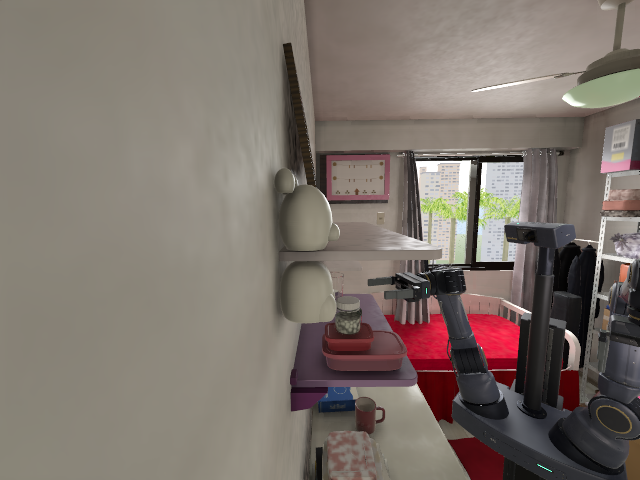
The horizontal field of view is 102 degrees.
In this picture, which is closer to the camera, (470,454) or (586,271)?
(470,454)

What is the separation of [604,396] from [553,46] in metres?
1.743

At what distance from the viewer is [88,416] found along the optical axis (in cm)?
7.7

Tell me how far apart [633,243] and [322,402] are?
2.564 m

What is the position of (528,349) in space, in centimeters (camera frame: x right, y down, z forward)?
(78.2, 41.1, 97.5)

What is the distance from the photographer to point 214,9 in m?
0.172

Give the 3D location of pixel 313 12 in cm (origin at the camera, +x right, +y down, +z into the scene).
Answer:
(-2.9, -102.6, 117.3)

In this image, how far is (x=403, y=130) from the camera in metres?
2.639

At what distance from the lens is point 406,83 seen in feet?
6.102

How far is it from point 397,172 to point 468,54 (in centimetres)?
134.2

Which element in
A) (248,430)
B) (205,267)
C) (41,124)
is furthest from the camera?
(248,430)

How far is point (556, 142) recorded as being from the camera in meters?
2.639

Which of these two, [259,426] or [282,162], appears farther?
[282,162]

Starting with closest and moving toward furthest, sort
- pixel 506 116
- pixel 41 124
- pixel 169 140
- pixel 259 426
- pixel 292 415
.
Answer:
1. pixel 41 124
2. pixel 169 140
3. pixel 259 426
4. pixel 292 415
5. pixel 506 116

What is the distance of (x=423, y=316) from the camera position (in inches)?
106.61

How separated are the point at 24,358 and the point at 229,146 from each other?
168 millimetres

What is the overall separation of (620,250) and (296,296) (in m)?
2.865

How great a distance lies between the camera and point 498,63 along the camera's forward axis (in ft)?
5.290

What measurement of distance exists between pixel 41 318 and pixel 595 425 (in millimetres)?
1252

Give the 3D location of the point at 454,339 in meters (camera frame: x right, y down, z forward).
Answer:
(0.534, 0.395, 1.033)

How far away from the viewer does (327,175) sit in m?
2.740

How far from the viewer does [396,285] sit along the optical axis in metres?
0.787

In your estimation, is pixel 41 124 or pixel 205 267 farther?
pixel 205 267
